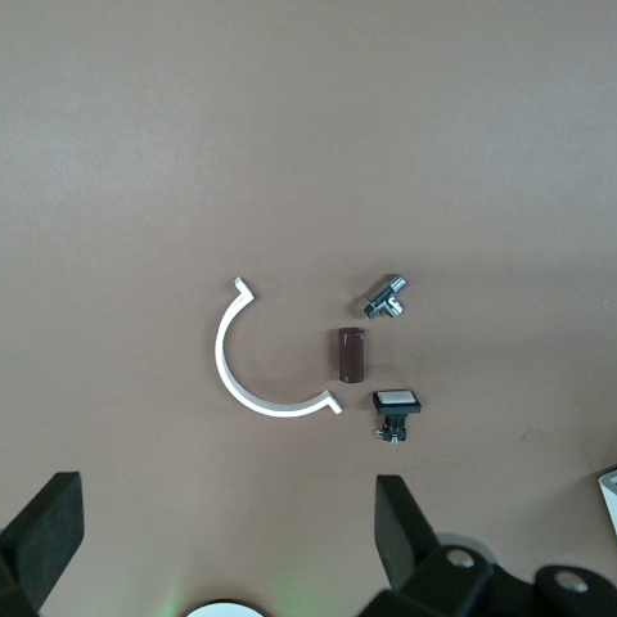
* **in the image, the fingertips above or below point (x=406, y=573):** Above
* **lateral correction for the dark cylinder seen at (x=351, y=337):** Right 115 mm
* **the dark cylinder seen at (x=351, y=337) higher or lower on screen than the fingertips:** Higher
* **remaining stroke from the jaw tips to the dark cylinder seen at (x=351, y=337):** 409 mm
